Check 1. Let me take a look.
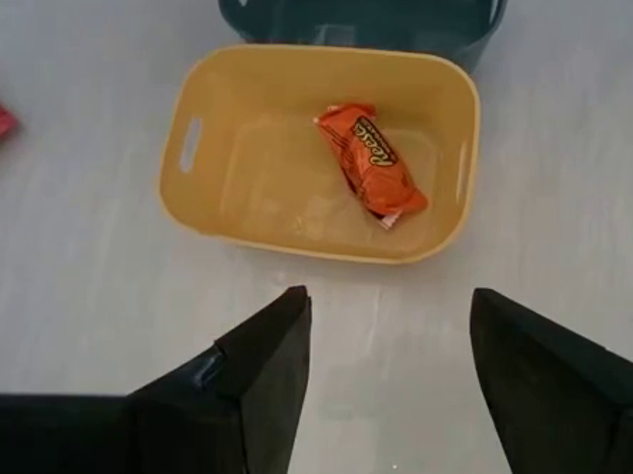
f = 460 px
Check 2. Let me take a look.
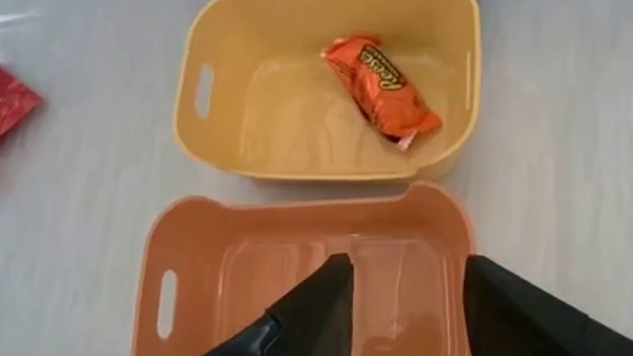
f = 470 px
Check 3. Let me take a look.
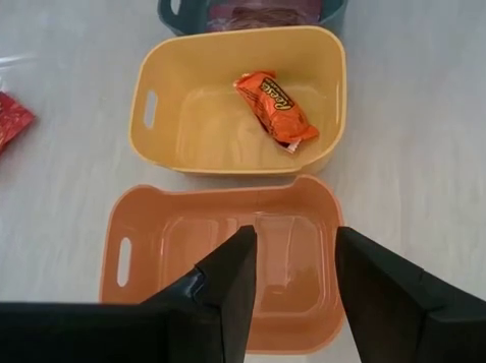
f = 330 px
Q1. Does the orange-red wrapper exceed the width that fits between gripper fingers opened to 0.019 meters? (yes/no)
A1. Yes.

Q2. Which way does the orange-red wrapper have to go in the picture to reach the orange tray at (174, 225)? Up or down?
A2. down

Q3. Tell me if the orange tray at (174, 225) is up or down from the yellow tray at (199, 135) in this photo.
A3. down

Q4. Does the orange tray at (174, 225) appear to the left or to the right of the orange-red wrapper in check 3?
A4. left

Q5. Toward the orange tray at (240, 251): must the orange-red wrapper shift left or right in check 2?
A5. left

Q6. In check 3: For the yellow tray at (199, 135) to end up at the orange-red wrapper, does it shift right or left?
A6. right

